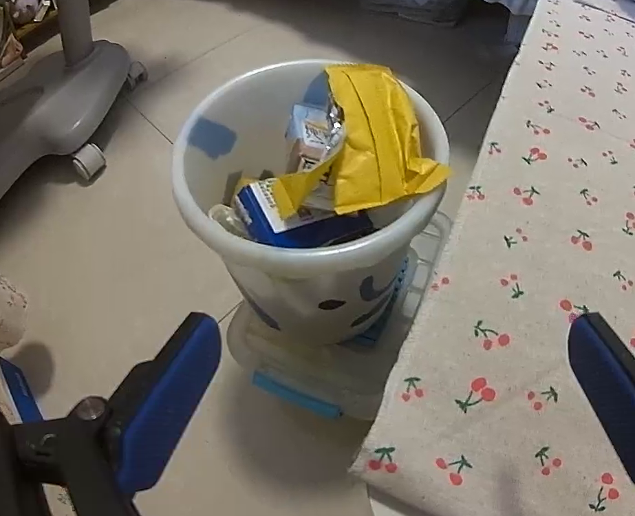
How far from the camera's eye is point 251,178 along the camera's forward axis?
38.1 centimetres

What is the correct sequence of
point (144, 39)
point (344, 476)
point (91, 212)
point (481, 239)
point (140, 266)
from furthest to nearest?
1. point (144, 39)
2. point (91, 212)
3. point (140, 266)
4. point (344, 476)
5. point (481, 239)

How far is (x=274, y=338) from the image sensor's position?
39.3cm

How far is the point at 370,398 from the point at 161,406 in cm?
30.2

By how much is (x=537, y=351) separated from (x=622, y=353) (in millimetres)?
103

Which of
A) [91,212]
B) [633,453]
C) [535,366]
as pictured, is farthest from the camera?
[91,212]

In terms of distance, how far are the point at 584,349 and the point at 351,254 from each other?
0.146 m

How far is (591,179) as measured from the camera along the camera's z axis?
22.3 cm

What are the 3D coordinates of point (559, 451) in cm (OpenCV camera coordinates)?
(9.8, 8.8, 14.6)

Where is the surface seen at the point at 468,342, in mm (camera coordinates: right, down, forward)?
(67, 40, 181)

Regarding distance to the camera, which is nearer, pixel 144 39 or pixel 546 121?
pixel 546 121

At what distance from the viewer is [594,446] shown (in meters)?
0.144

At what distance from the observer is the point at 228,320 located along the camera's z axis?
0.553 meters

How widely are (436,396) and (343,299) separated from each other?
0.442 feet

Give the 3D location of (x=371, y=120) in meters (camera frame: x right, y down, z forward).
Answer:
(0.033, -0.085, 0.251)

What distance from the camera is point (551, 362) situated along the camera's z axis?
0.556 ft

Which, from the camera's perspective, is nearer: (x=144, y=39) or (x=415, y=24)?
(x=415, y=24)

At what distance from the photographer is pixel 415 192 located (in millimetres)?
242

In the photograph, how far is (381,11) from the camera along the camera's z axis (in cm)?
93.3

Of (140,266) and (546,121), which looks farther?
(140,266)

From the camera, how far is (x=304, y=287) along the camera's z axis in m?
0.273

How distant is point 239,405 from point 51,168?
64.7 cm

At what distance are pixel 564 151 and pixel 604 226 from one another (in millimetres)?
64
